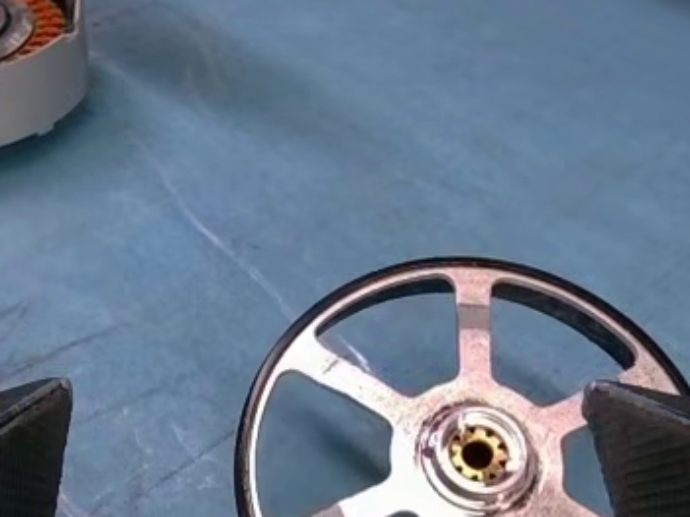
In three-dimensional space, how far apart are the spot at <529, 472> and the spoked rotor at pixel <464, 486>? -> Close to 12 millimeters.
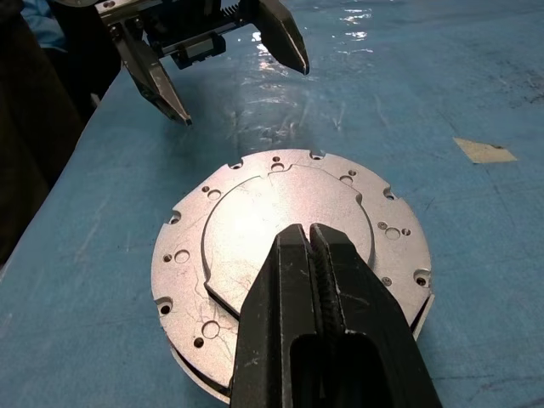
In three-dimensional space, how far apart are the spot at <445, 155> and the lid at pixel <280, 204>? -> Close to 136 millimeters.
